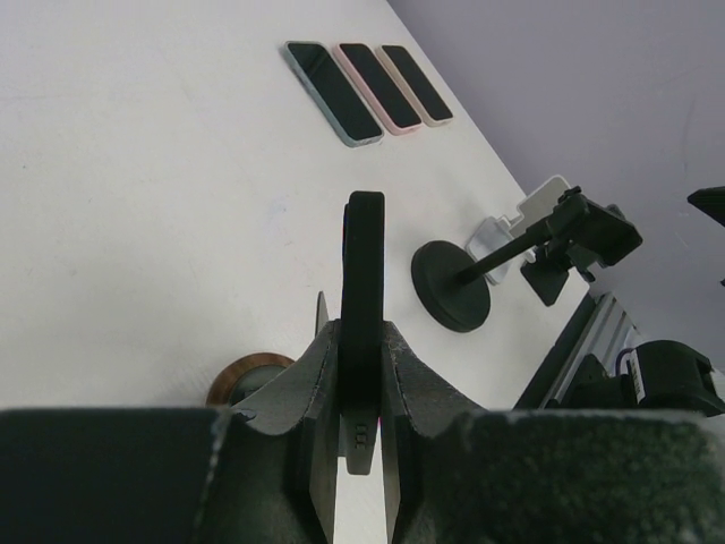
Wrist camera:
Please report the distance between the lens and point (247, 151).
42.4 cm
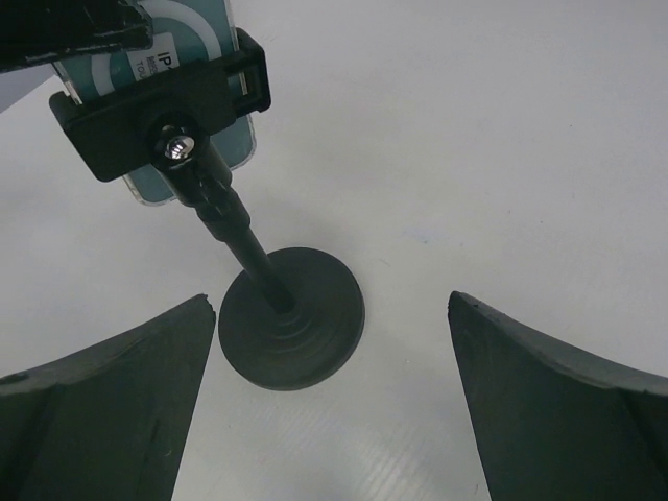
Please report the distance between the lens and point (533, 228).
31.9 cm
